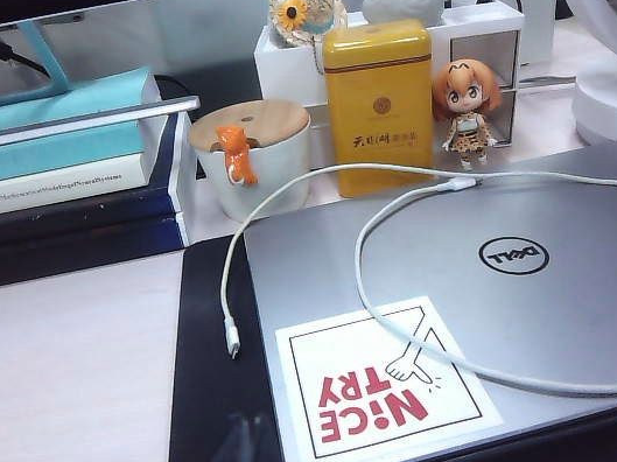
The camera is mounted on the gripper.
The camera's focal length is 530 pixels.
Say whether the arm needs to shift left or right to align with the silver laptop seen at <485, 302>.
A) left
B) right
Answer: B
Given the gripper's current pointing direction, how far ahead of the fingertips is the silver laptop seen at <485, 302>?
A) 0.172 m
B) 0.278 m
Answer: A
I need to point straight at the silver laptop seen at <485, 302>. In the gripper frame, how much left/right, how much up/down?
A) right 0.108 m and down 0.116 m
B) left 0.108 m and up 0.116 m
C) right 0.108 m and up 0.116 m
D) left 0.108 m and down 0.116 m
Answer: A
